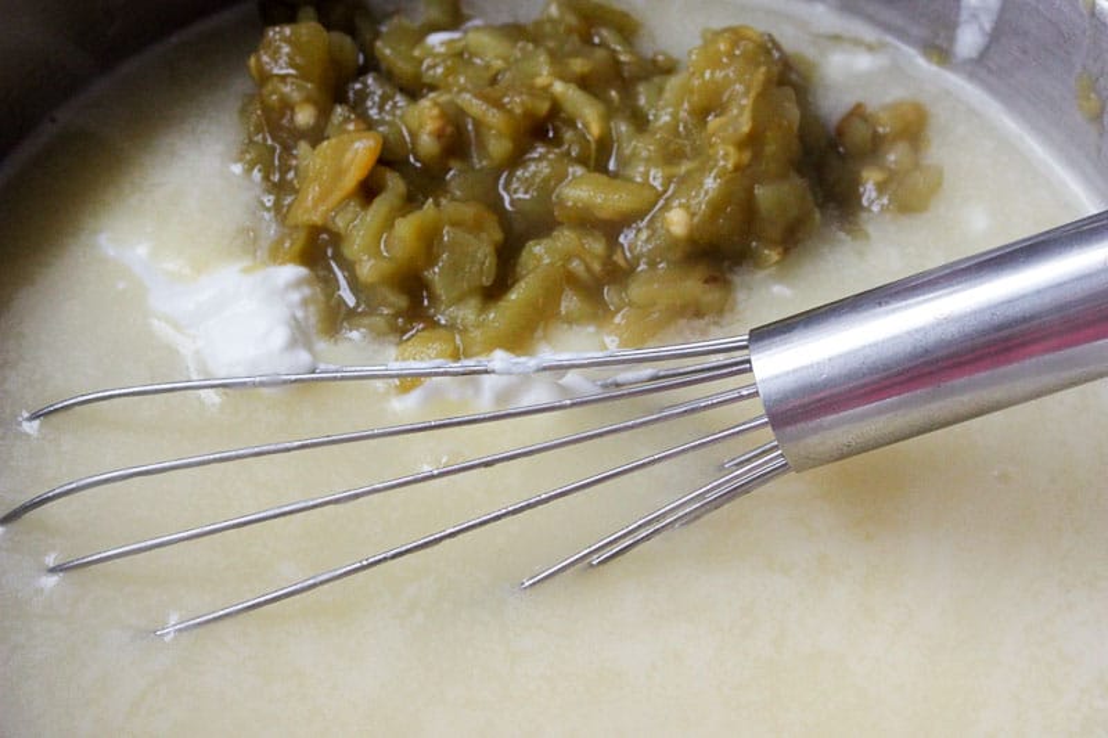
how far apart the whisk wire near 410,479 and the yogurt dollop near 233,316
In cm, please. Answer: 5.7
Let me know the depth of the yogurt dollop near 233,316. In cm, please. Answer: 30.9
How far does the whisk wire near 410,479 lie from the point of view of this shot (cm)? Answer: 27.0
